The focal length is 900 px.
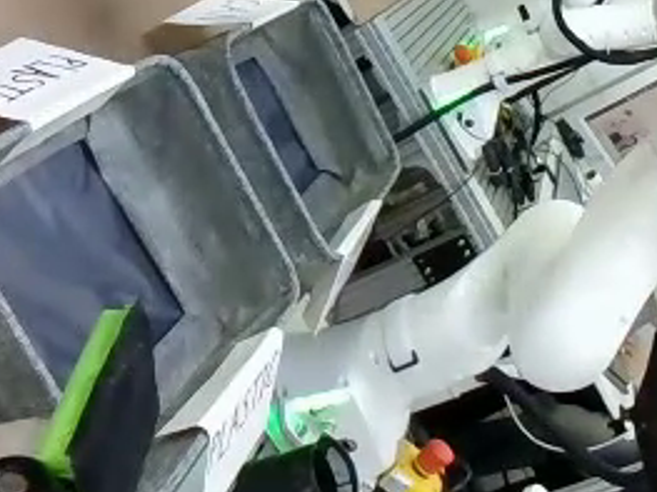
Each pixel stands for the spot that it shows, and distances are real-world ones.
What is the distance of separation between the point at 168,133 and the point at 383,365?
40.6cm

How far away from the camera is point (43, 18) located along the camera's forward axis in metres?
0.757

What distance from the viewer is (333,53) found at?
3.319ft

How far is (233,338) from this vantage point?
0.747 m

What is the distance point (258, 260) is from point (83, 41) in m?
0.263

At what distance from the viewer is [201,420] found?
0.566 m

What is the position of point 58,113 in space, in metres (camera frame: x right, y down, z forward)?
(-0.169, -0.080, 0.540)

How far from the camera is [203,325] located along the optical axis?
747mm

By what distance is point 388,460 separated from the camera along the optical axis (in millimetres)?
1031

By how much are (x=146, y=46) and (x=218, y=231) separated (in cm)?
24.4

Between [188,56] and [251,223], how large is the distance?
157 millimetres

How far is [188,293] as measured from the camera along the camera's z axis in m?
0.752

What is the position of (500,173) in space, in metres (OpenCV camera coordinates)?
(0.463, -0.191, 2.379)

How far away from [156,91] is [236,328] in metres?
0.209

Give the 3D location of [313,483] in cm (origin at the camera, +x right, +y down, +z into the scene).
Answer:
(-1.6, 24.3, 90.2)

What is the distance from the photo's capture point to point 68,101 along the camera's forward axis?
554 millimetres

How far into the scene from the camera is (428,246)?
91.49 inches
